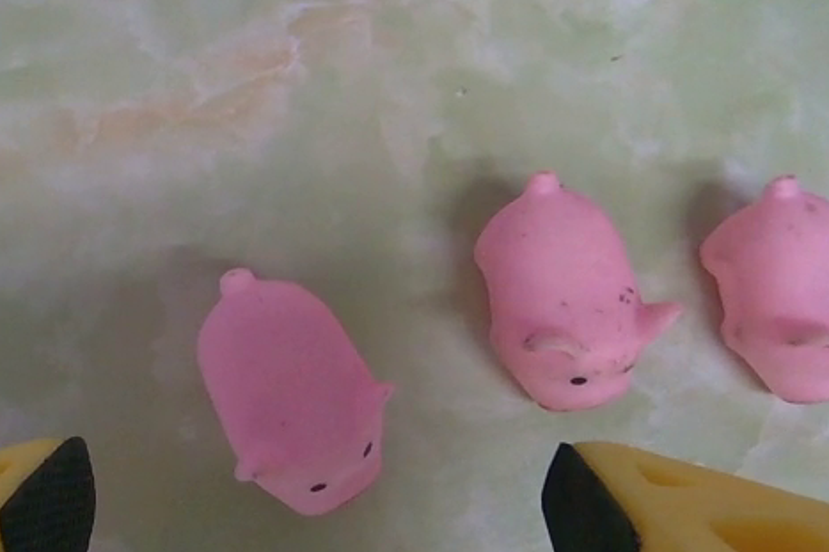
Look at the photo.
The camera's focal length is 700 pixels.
- object width the small pink plastic pig @ <297, 394>: 3.0 cm
- the small pink plastic pig @ <297, 394> longest dimension: 4.5 cm
